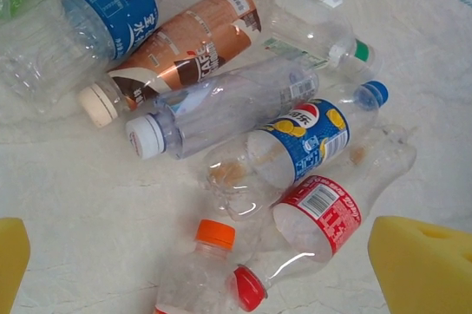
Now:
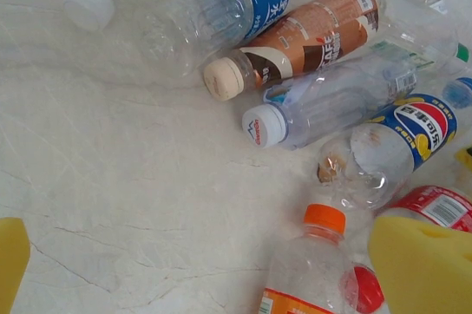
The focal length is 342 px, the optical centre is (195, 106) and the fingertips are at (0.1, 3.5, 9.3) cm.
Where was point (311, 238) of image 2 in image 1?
[198, 253]
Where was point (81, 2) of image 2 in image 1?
out of view
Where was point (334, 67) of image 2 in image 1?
[219, 75]
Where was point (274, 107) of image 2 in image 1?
[152, 119]
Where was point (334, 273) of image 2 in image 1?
[215, 286]
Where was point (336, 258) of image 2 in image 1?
[218, 271]
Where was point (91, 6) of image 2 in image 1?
out of view
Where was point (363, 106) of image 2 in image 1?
[251, 115]
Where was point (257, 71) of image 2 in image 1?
[127, 95]
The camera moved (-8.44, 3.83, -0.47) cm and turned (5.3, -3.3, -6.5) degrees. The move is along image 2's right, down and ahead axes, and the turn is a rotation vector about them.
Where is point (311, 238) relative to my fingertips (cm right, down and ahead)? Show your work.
In image 1: (198, 253)
Lens distortion: small
With the camera's turn undone = (198, 253) rotated by (-5.3, 3.3, 6.5) degrees = (199, 293)
Disparity in x = 199 − 311 = -112 px
Pixels from centre = 199 − 195 = 4 px
Depth = (focal length × move right − pixels from centre × move ahead) ÷ disparity = (342 × (-8.44) − 4 × (-0.47)) ÷ (-112) = (-2886.48 − (-1.88)) ÷ (-112) = -2884.6 ÷ (-112) = 25.8 cm
Right of the camera = (x − centre x) × depth ÷ focal length = (311 − 195) × 25.8 ÷ 342 = 8.8 cm
Down from the camera = (y − centre y) × depth ÷ focal length = (238 − 106) × 25.8 ÷ 342 = 10.0 cm
From the fingertips = (right, down, depth) − fingertips = (8.8, 10.0, 25.8) − (0.1, 3.5, 9.3) = (8.7, 6.5, 16.5) cm
Between the fingers? no
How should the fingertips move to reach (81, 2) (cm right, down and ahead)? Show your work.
In image 1: out of view, so can't triangulate
Depth by eye ≈ 21.7 cm
Right of the camera = (x − centre x) × depth ÷ focal length = (81 − 195) × 21.7 ÷ 342 = -7.2 cm
Down from the camera = (y − centre y) × depth ÷ focal length = (2 − 106) × 21.7 ÷ 342 = -6.6 cm
From the fingertips = (right, down, depth) − fingertips = (-7.2, -6.6, 21.7) − (0.1, 3.5, 9.3) = (-7.3, -10.1, 12.4) cm
Between the fingers? no
